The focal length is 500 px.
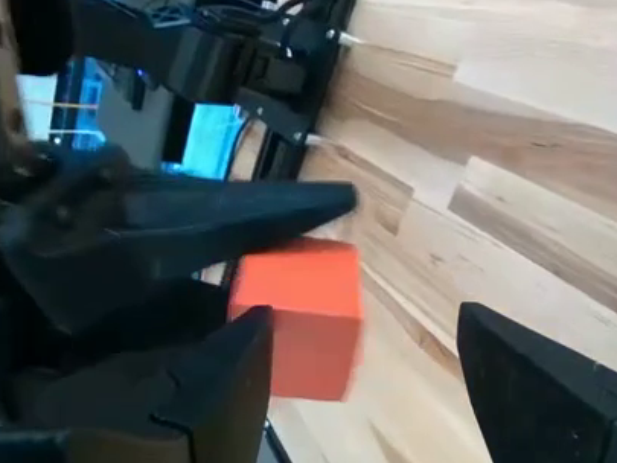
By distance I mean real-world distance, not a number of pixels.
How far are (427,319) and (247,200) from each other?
0.896ft

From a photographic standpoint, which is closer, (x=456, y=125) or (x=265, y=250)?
(x=265, y=250)

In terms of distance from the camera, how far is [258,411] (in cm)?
9.0

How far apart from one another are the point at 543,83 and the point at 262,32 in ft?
0.971

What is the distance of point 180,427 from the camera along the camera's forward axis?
5.8 centimetres

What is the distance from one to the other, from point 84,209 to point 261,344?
7.6 centimetres

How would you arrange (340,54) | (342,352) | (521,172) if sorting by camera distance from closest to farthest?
(342,352) < (521,172) < (340,54)

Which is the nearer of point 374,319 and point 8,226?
point 8,226

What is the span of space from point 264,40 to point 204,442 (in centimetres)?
49.4

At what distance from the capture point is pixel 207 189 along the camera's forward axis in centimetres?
14.4

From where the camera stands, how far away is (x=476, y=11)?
37.1 centimetres

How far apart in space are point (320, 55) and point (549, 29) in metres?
0.245

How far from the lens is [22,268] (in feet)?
0.410

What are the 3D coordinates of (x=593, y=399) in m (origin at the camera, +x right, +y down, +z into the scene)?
(0.037, 0.022, 0.062)

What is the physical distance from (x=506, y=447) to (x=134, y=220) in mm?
105

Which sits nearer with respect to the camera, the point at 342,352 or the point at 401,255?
the point at 342,352

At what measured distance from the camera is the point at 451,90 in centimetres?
38.3

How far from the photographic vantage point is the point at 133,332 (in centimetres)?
15.2

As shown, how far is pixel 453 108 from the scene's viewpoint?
1.249 feet

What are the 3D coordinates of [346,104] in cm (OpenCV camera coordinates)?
(3.9, -12.8, 50.0)

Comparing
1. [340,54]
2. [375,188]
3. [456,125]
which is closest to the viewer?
[456,125]

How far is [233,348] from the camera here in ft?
0.271

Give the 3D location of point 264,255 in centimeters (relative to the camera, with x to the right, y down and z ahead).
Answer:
(-1.2, 0.6, 13.4)
